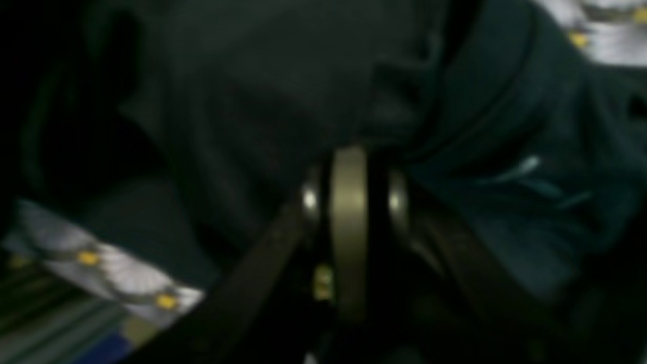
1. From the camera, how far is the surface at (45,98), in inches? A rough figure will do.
7 in.
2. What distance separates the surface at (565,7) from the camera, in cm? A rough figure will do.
About 15 cm.
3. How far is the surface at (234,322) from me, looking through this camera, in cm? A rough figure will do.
About 6 cm.
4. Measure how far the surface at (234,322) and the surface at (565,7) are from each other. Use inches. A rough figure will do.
About 6 in, straight-line.
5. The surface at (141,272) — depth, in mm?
It's about 196 mm away.
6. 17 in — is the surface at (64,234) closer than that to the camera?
yes
